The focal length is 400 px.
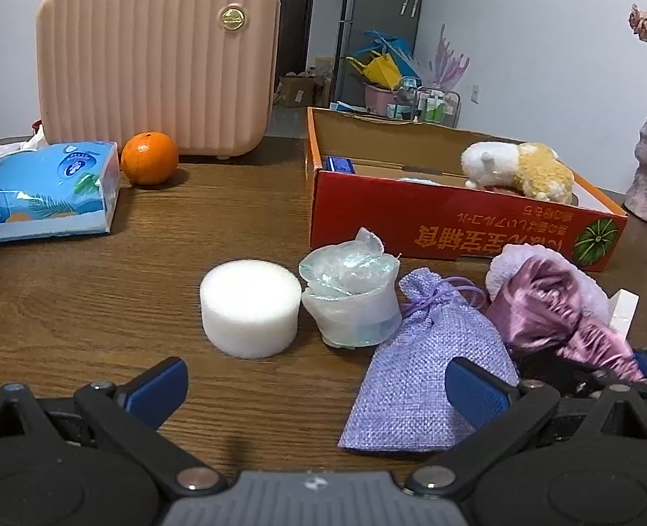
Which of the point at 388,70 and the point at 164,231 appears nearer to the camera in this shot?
the point at 164,231

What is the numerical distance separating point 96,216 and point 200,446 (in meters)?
0.221

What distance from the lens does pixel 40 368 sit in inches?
7.45

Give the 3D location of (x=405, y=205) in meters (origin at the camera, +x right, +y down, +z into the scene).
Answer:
(0.063, -0.044, 0.305)

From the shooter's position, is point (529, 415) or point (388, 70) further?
point (388, 70)

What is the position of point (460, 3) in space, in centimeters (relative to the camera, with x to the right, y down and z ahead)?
(77.2, -144.7, 182.7)

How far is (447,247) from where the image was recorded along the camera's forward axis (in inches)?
13.08

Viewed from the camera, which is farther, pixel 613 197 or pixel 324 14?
pixel 324 14

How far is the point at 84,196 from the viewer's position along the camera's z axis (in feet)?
0.933

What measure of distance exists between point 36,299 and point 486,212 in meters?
0.355

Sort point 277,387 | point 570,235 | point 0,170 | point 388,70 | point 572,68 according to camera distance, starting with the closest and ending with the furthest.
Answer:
point 277,387, point 0,170, point 570,235, point 572,68, point 388,70

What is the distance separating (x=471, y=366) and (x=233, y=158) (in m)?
0.429

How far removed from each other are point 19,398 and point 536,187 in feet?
1.408

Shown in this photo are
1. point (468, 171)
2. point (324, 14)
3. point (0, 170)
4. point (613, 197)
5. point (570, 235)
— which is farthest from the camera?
point (324, 14)

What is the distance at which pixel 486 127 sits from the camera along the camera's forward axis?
1.643 metres

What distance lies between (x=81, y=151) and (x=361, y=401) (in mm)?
315

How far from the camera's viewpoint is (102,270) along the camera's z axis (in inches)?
10.75

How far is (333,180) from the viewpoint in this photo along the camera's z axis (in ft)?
0.952

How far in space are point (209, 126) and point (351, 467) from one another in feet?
1.294

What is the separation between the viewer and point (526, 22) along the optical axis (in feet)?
4.069

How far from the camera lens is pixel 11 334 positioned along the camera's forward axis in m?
0.205

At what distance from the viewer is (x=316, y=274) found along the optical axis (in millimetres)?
228

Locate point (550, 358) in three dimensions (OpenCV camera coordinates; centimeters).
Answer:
(13.2, 5.6, 20.5)
